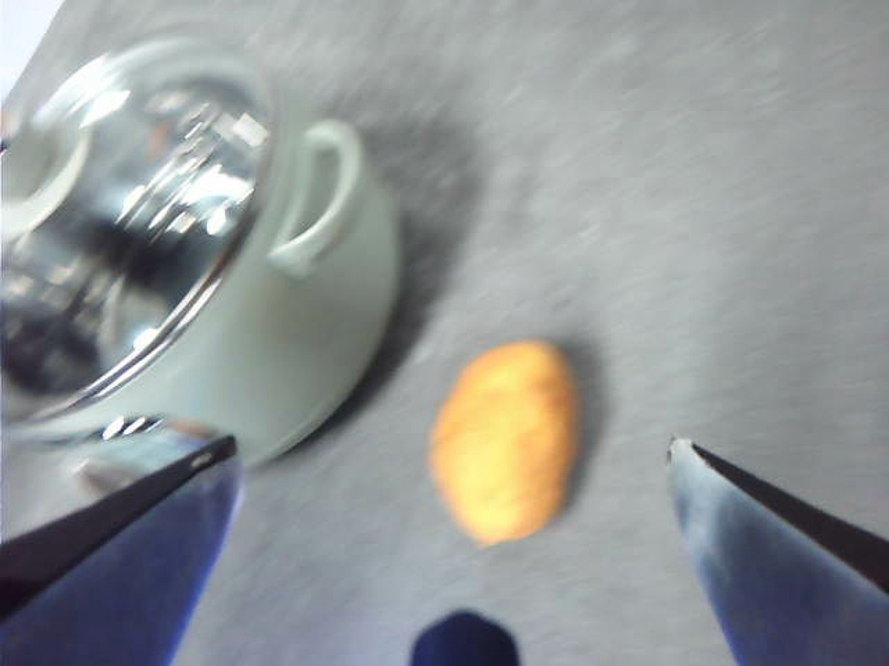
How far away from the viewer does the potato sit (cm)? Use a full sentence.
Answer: From where the picture was taken, the potato is about 27.3 centimetres away.
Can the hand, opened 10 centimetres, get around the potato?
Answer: yes
